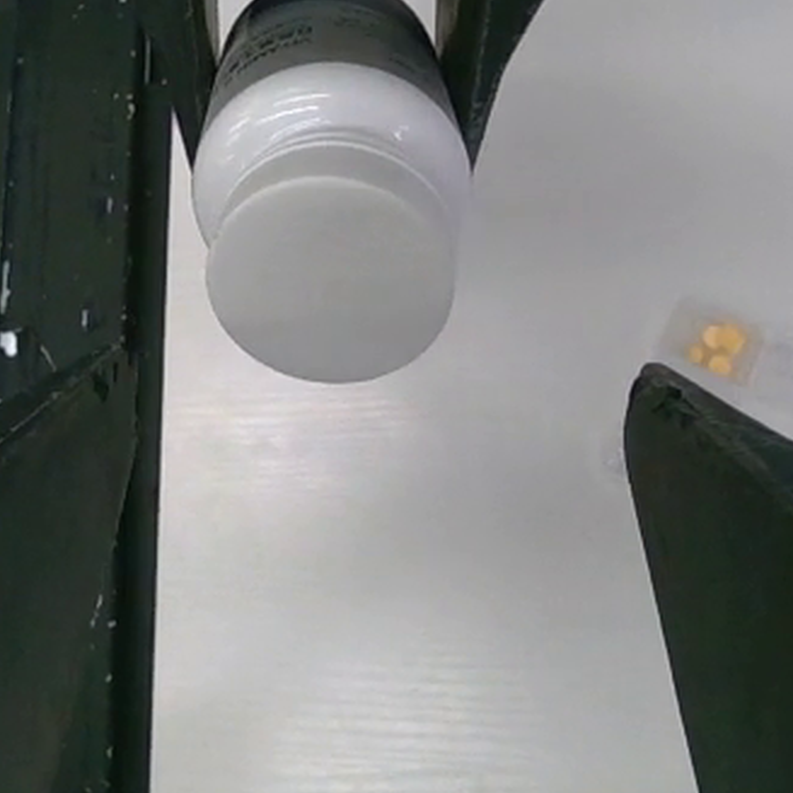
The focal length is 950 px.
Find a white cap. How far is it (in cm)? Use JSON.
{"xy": [332, 259], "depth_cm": 14.6}
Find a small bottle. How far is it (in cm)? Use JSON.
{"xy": [332, 163], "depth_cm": 14.3}
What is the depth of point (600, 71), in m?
0.448
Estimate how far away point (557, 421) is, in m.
0.420
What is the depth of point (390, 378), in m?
0.427
